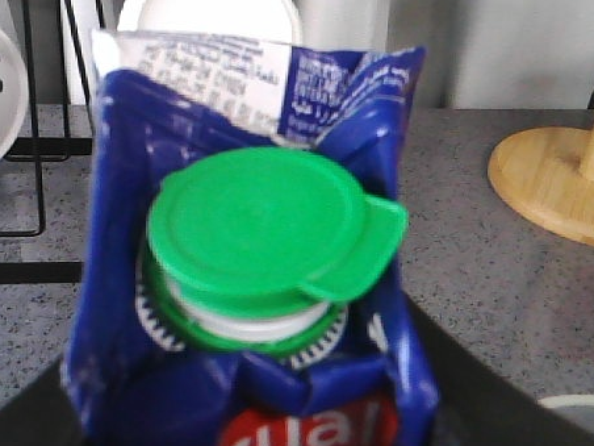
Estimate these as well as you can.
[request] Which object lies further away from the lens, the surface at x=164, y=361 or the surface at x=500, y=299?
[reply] The surface at x=500, y=299
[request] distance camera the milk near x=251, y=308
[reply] Approximately 3.1 inches
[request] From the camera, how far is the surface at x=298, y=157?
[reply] Approximately 3.5 inches
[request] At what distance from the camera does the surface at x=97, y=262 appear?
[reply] Approximately 3.1 inches
